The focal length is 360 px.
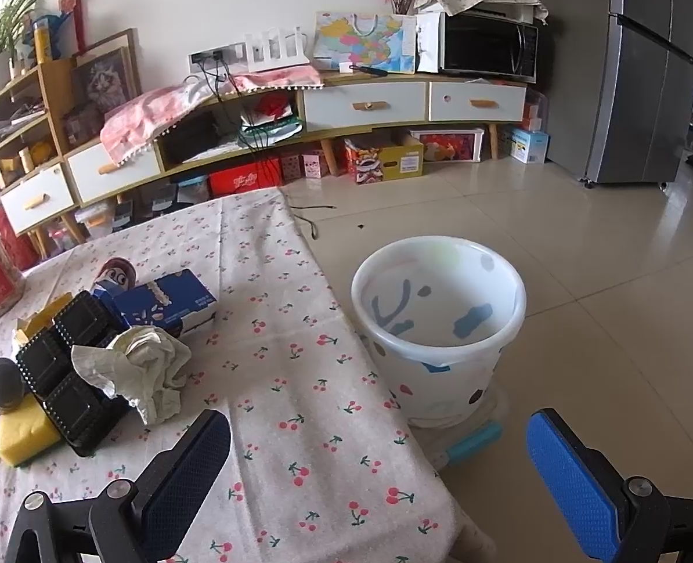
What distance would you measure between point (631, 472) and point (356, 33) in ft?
5.44

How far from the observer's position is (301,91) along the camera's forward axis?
3.730 ft

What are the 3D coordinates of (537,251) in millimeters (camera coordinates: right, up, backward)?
(553, 98, -936)

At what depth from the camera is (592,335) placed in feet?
2.20

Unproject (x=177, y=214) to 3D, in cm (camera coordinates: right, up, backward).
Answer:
(-28.1, 11.5, -54.3)

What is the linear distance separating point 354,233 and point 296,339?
76.6 cm

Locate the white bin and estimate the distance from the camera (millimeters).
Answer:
(438, 320), 510 millimeters

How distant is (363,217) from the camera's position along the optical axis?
112.8 cm

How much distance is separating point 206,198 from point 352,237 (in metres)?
0.66

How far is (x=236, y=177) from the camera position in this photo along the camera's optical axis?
4.305ft

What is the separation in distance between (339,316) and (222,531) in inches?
8.49

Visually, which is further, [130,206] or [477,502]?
[130,206]

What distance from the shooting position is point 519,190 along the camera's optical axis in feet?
4.14

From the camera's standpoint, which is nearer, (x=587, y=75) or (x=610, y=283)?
(x=610, y=283)

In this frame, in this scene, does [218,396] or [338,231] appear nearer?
[218,396]

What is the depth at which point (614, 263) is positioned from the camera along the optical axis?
0.87 meters

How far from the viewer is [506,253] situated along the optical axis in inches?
36.69

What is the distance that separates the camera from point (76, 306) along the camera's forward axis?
25.8 cm
